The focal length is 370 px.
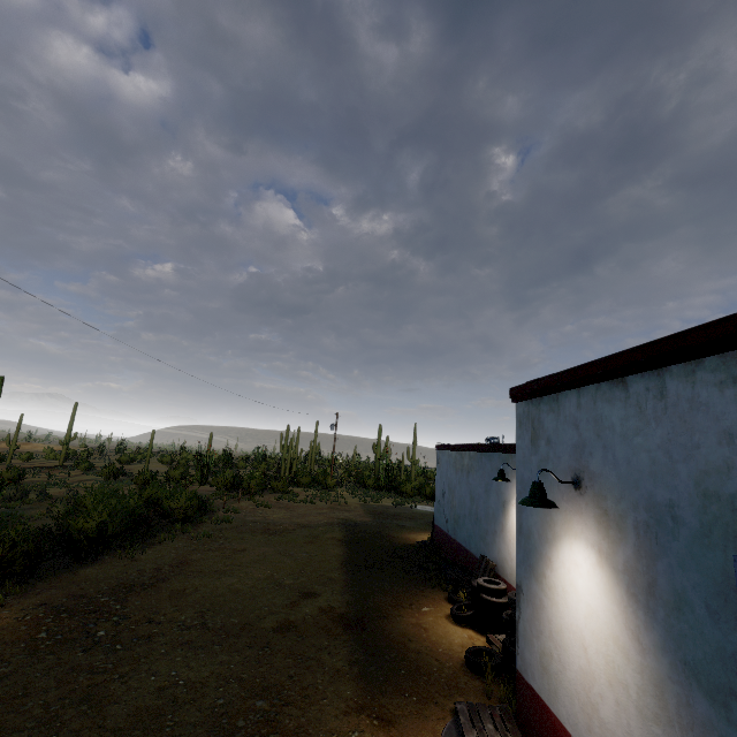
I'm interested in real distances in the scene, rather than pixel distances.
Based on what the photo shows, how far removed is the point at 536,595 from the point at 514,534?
4283 millimetres

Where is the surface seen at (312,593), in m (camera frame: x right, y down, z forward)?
(-1.46, 5.89, 9.64)

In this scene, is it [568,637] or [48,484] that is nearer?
[568,637]

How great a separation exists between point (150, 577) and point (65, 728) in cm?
601

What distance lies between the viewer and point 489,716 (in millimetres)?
5391

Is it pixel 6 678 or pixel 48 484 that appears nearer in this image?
pixel 6 678

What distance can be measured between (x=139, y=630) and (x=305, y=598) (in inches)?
143

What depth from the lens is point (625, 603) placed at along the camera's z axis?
3680 millimetres

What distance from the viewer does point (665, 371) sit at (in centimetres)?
350

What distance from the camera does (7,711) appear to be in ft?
16.4

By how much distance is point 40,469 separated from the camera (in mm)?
45219

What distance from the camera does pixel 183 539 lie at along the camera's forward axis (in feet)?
48.2

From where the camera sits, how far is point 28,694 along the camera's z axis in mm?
5324

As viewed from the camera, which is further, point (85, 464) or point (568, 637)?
point (85, 464)

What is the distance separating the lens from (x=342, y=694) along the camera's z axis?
229 inches

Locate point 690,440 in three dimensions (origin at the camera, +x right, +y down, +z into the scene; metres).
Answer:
(2.78, 0.62, 3.18)

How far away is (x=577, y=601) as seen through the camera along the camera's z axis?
14.4 feet

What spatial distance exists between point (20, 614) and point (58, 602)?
2.50 ft

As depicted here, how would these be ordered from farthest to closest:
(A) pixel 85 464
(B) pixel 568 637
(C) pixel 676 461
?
(A) pixel 85 464 → (B) pixel 568 637 → (C) pixel 676 461

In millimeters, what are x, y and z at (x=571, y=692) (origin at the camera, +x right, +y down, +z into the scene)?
(2383, 3801, 4320)

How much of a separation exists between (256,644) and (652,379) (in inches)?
311

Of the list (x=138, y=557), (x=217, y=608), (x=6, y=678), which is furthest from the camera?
(x=138, y=557)

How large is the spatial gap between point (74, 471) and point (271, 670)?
2149 inches
